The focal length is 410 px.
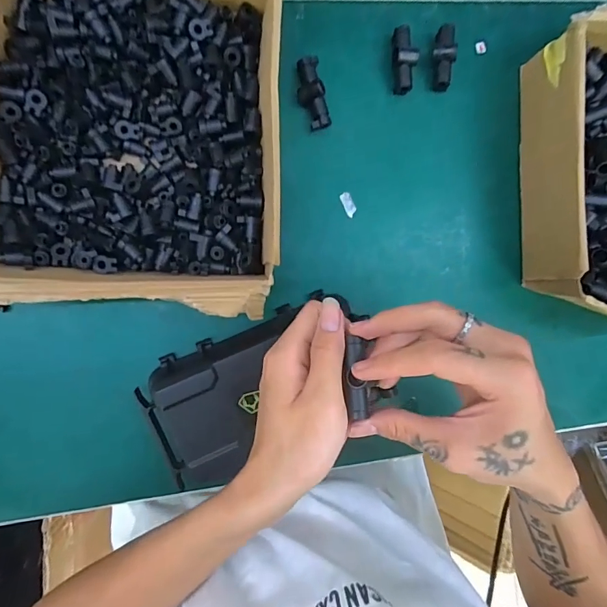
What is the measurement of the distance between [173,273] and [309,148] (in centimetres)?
15.5

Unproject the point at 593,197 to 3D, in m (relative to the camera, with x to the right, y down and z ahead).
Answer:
(0.253, -0.092, 0.353)

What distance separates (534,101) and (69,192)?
383mm

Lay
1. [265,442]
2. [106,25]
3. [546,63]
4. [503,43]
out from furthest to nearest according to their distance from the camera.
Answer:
[503,43] → [546,63] → [106,25] → [265,442]

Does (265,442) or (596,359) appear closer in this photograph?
(265,442)

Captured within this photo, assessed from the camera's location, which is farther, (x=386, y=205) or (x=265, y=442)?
(x=386, y=205)

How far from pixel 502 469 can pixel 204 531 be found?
17.7cm

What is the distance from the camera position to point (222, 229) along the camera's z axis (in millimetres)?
301

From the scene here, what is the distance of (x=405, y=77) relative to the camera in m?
0.339

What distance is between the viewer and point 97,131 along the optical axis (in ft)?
0.968

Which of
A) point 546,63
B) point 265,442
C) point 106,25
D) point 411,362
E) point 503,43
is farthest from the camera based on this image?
point 503,43

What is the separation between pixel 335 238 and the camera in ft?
1.143

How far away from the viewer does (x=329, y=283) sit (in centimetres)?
34.5

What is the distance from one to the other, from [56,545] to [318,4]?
68.3cm

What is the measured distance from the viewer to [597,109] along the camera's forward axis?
35.5 centimetres

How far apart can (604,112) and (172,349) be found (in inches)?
16.63

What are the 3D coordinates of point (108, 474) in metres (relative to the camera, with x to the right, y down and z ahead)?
(-0.157, 0.138, 0.328)

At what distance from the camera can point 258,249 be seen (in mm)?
304

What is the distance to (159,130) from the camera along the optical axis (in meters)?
0.310

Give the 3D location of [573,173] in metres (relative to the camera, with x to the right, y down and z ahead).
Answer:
(0.203, -0.097, 0.305)

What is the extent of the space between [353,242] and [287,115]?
0.387 feet

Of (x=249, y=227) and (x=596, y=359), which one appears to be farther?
(x=596, y=359)

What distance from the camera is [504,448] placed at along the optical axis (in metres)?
0.216
